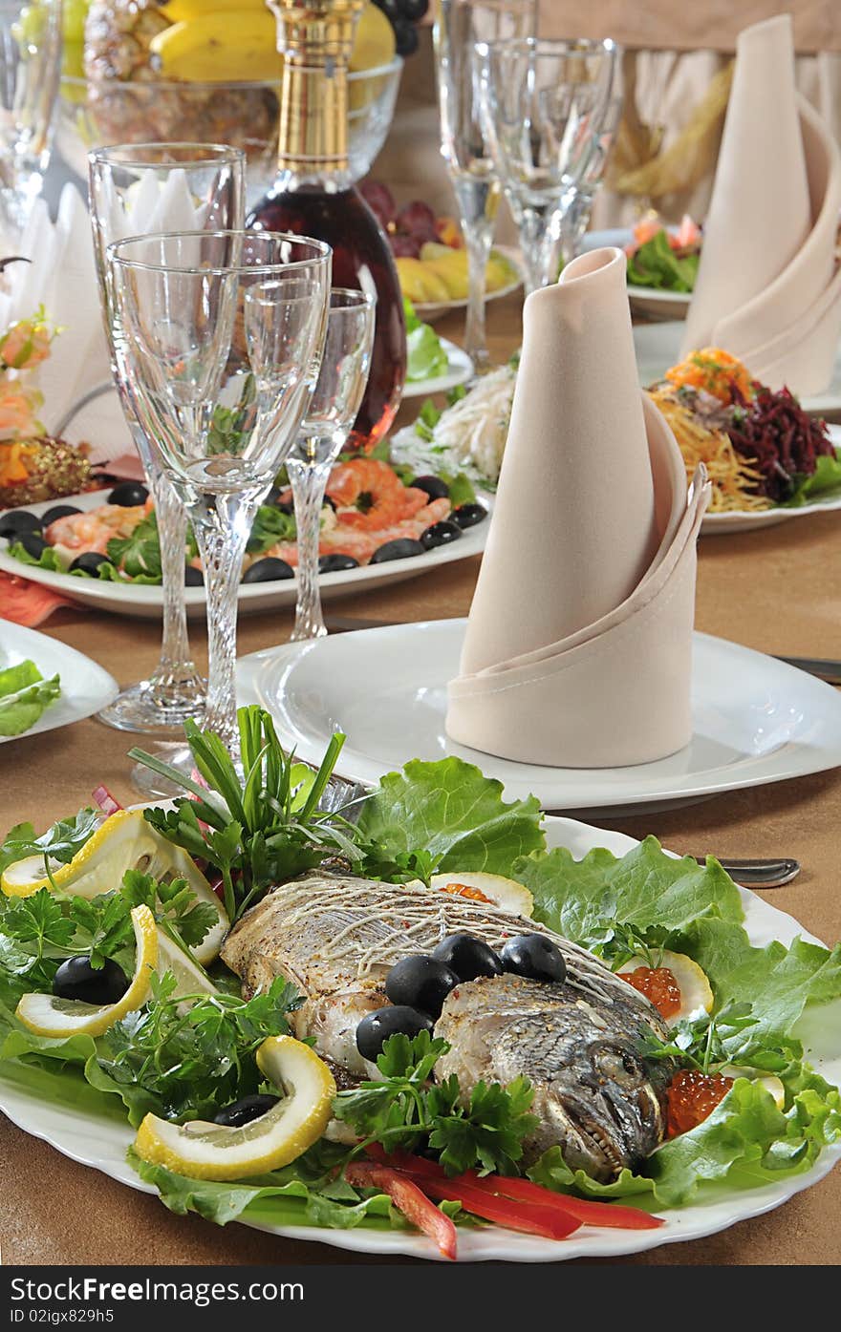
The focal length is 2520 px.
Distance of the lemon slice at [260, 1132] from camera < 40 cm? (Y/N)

N

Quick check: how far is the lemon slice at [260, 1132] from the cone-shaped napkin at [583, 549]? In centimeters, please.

33.1 cm

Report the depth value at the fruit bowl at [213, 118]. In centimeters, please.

159.8 cm

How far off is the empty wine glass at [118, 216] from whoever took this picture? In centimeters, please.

106.4 cm

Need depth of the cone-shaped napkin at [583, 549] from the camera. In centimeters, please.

98.9 cm

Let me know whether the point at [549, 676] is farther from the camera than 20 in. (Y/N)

Y

